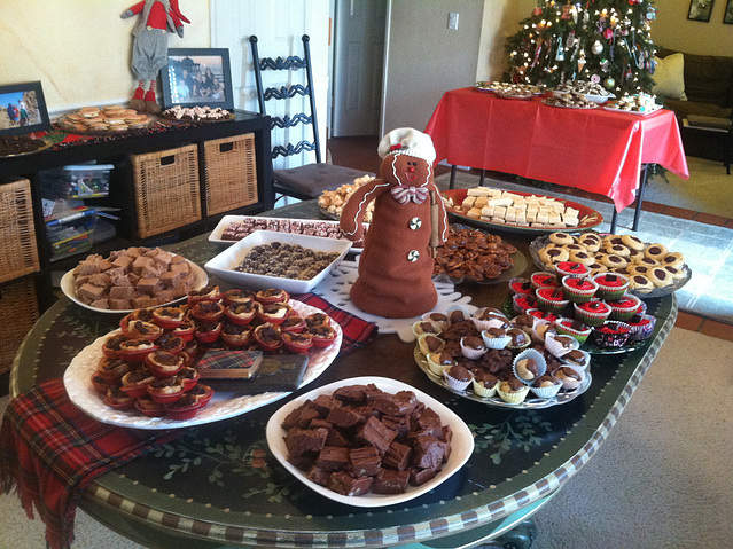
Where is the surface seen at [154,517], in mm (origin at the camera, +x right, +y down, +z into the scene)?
(-282, 324, 843)

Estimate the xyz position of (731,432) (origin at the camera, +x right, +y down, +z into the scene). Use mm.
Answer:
(1258, 546, 2182)

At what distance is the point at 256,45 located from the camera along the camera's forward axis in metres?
3.29

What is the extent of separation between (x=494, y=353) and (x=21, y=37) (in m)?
2.31

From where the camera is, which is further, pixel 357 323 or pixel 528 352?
pixel 357 323

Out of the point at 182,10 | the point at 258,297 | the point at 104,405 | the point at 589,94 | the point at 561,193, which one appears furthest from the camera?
the point at 561,193

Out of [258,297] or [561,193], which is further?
[561,193]

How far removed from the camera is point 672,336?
2.79 meters

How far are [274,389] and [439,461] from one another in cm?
29

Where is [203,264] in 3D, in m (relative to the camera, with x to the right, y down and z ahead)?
(-0.41, -0.03, 1.59)

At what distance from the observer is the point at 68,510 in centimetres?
90

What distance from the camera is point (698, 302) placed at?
3.12 meters

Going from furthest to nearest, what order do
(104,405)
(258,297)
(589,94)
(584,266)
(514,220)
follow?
(589,94) → (514,220) → (584,266) → (258,297) → (104,405)

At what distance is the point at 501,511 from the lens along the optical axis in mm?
886

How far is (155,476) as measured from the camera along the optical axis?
2.97ft

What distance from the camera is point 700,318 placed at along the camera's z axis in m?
2.98

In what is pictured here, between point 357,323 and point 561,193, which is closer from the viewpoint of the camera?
point 357,323

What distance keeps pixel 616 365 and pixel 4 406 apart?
1.91m

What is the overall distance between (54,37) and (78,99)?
263 mm

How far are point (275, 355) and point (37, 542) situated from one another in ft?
3.37

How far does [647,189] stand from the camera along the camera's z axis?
5107mm

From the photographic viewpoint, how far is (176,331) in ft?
3.54

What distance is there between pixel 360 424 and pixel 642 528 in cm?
125
